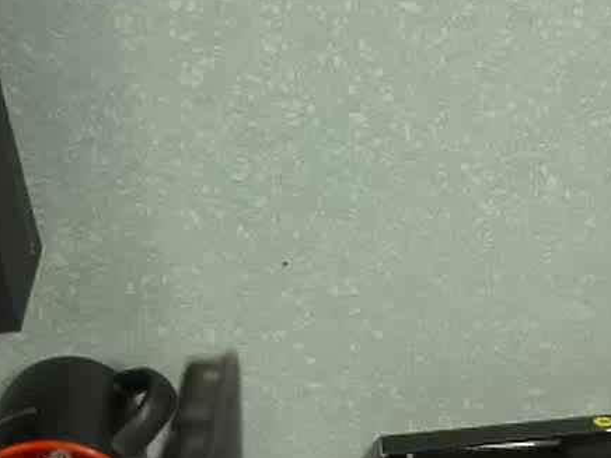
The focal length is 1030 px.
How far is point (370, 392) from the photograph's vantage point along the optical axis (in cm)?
56.7

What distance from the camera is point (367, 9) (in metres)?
0.473

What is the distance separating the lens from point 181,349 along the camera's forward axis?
1.791ft

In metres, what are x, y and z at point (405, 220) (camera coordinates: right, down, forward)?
(0.051, -0.004, 0.523)

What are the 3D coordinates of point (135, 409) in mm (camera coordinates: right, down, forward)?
(-82, 87, 490)

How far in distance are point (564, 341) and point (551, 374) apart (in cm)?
2.3

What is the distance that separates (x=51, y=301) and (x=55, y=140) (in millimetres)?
89

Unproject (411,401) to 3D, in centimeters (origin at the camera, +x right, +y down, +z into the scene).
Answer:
(5.9, 9.7, 57.3)

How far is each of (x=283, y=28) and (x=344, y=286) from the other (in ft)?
0.461

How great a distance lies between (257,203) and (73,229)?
0.300 ft

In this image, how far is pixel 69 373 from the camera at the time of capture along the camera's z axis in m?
0.523

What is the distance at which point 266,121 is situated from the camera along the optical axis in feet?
1.618

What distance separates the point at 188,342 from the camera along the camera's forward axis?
545 mm

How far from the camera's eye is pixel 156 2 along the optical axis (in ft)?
1.520

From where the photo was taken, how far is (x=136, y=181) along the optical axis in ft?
1.646

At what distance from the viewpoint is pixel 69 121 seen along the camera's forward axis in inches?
19.09
